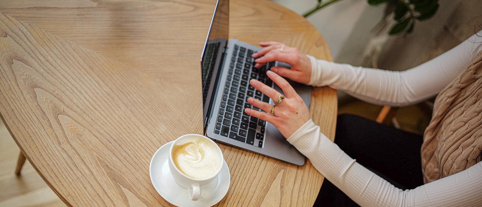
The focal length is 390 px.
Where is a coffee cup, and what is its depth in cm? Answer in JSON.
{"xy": [195, 163], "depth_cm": 76.2}
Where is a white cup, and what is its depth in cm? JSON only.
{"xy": [189, 180], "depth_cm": 73.4}
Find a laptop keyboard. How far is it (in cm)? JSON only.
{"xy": [238, 98], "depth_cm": 97.9}
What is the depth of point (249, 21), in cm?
119.4
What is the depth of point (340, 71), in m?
1.119
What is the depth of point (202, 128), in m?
0.905
